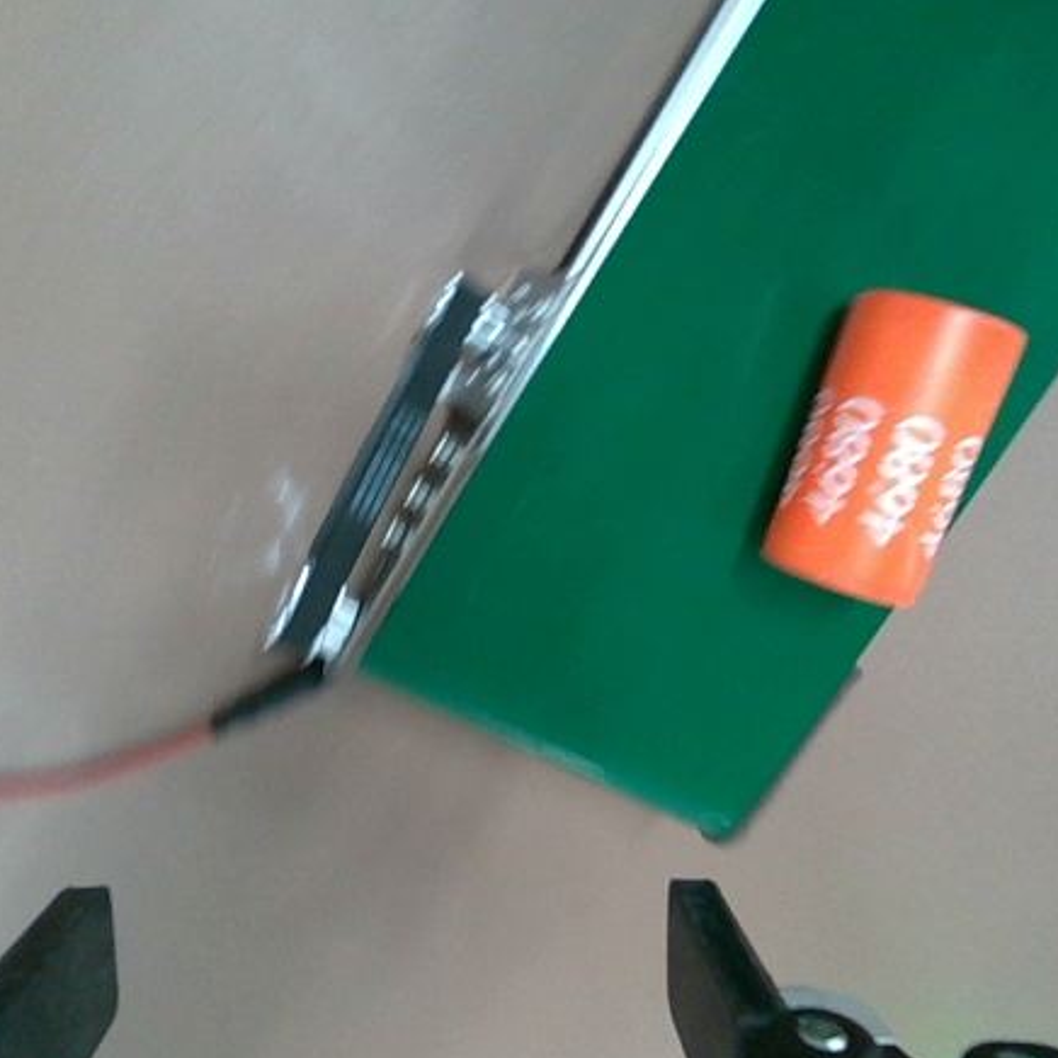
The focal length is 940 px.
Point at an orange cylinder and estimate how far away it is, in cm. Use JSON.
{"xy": [920, 367], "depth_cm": 25.5}
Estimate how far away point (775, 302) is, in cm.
27.0
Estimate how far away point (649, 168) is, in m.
0.254
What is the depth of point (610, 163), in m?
0.320
